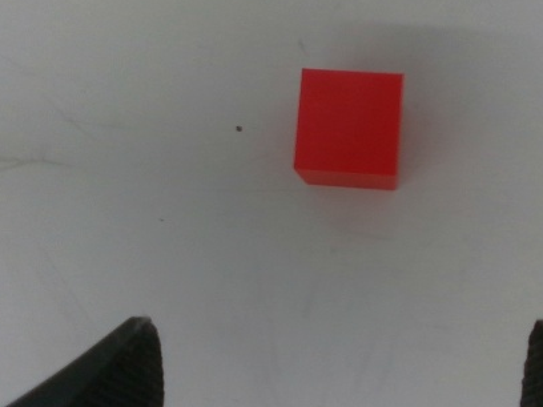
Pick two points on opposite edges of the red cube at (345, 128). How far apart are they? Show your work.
True size ≈ 4.7 cm
Edge pixels: (297, 125), (399, 132)
Size in pixels = √((399 - 297)² + (132 - 125)²) = 102 px
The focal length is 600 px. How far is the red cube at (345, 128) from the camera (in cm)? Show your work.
Depth = focal length · true size / size in pixels = 600 · 4.7 / 102 = 27.6 cm
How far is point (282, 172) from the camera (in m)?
0.328
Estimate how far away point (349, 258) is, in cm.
31.7
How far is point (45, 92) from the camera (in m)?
0.349
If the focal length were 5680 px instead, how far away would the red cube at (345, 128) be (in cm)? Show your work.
Depth = focal length · true size / size in pixels = 5680 · 4.7 / 102 = 261.7 cm
